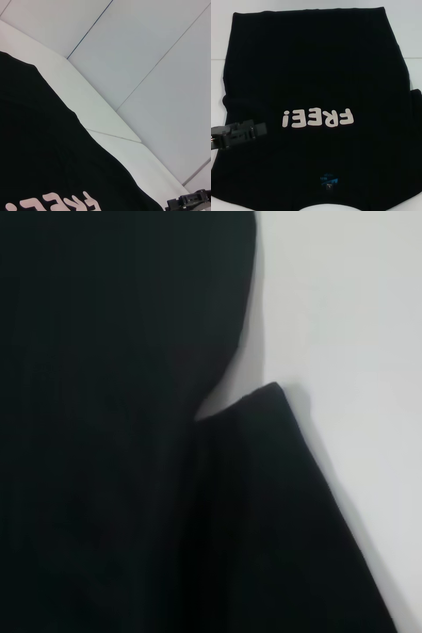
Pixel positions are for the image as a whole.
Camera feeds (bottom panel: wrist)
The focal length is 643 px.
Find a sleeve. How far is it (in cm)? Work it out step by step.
Location: (280, 571)
Endpoints: (180, 623), (359, 548)
Apparent size = √((359 − 180)² + (623 − 548)²) = 194 px
Actual size ≈ 7.0 cm
Distance = focal length × actual size / apparent size = 643 × 7.0 / 194 = 23.2 cm
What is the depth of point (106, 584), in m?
0.270
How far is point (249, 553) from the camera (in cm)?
24.2
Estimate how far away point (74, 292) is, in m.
0.348
